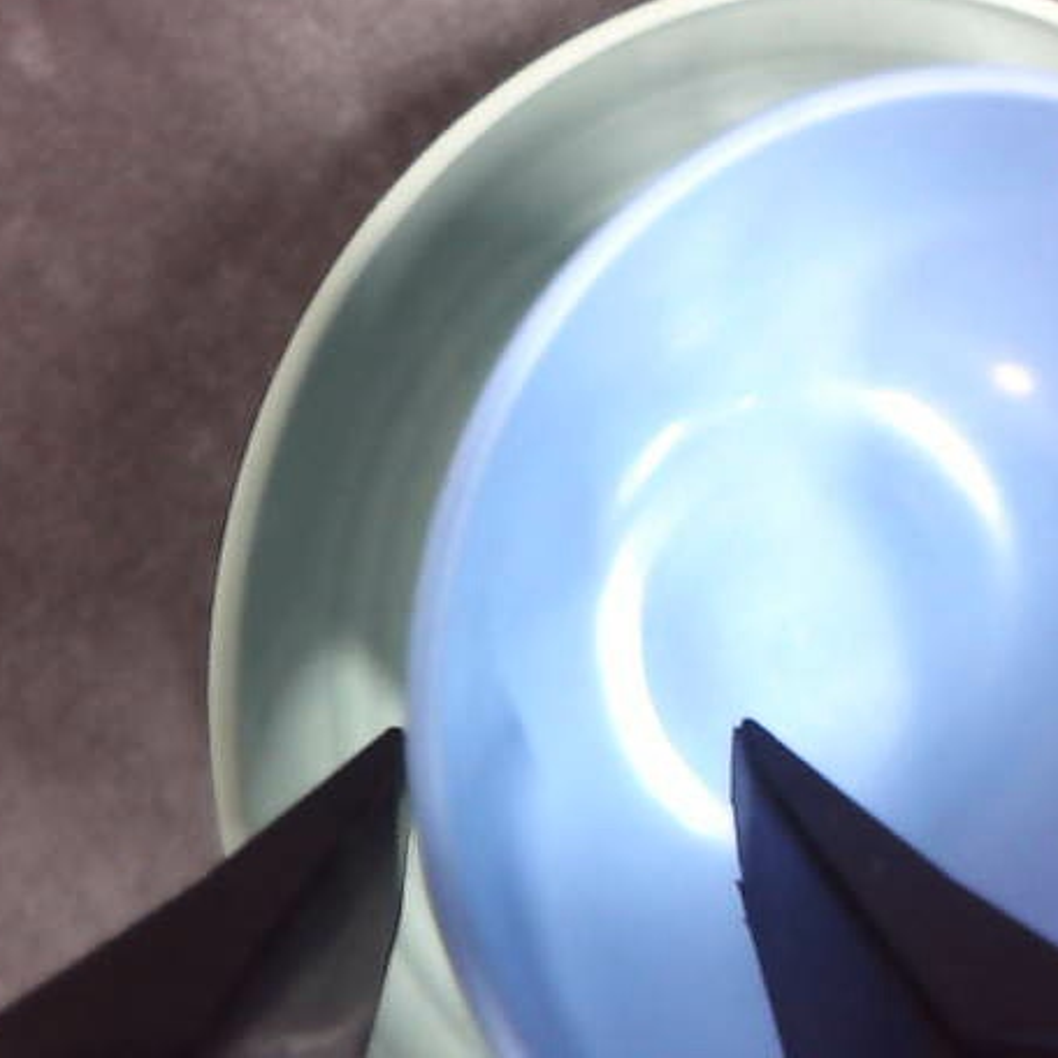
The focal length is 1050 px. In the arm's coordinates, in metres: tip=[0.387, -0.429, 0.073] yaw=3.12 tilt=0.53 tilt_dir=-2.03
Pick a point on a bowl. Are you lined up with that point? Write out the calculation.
Bowl: pixel (859, 525)
Spot straight below the gripper: (551, 739)
Gap right in the picture: about 0.052 m
Gap up in the picture: about 0.030 m
Picture right, in the arm's axes = (cos(yaw), sin(yaw)) = (cos(3.12), sin(3.12)) = (-1.000, 0.022)
Picture up, in the arm's axes = (-sin(yaw), cos(yaw)) = (-0.022, -1.000)
Move = gap right * picture right + gap up * picture up = 0.052 * (-1.000, 0.022) + 0.030 * (-0.022, -1.000) = (-0.053, -0.029) m
Goal = tip + move = (0.387, -0.429) + (-0.053, -0.029) = (0.334, -0.458) m
Distance to move = sqrt((-0.053)^2 + (-0.029)^2) = 0.060 m
Lined up (within 0.02 m)? 0.060 >= 0.02, so no
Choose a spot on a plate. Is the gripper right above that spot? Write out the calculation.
Plate: pixel (339, 502)
Spot straight below the gripper: (551, 739)
Gap right in the picture: about -0.028 m
Gap up in the picture: about 0.032 m
Picture right, in the arm's axes = (cos(yaw), sin(yaw)) = (cos(3.12), sin(3.12)) = (-1.000, 0.022)
Picture up, in the arm's axes = (-sin(yaw), cos(yaw)) = (-0.022, -1.000)
Move = gap right * picture right + gap up * picture up = -0.028 * (-1.000, 0.022) + 0.032 * (-0.022, -1.000) = (0.027, -0.033) m
Goal = tip + move = (0.387, -0.429) + (0.027, -0.033) = (0.414, -0.462) m
Distance to move = sqrt(0.027^2 + (-0.033)^2) = 0.043 m
Lined up (within 0.02 m)? 0.043 >= 0.02, so no
